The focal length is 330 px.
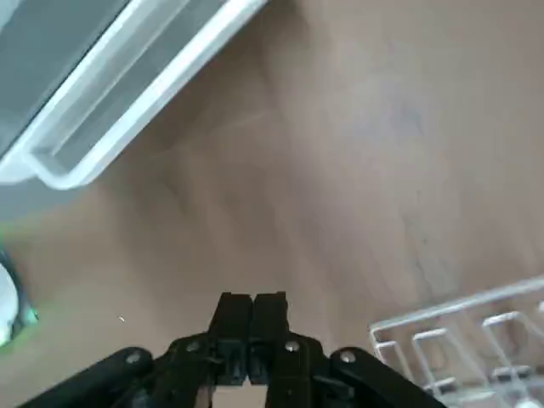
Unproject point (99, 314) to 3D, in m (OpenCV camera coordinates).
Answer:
(-0.274, 0.169, 0.512)

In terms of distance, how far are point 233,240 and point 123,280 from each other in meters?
0.188

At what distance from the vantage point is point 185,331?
491 mm

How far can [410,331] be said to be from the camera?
43.0 cm

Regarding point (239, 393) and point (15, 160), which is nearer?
point (15, 160)

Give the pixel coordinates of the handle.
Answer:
(128,110)

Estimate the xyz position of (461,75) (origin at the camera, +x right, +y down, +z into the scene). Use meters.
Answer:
(0.207, -0.147, 0.361)

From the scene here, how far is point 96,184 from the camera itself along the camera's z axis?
46.5 centimetres

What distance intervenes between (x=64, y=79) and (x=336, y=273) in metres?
0.362

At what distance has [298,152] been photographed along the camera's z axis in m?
0.408

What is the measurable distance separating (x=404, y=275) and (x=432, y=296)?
0.146 ft

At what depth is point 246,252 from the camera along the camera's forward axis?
1.470 ft

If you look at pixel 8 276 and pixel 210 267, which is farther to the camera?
pixel 8 276

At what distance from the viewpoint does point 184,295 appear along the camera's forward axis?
47.9 centimetres

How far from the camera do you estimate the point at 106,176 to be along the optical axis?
459 millimetres

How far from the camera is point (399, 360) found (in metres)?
0.439

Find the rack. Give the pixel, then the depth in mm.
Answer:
[468,340], 420 mm

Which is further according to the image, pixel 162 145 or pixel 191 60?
pixel 162 145

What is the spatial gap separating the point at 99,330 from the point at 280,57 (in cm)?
48.7
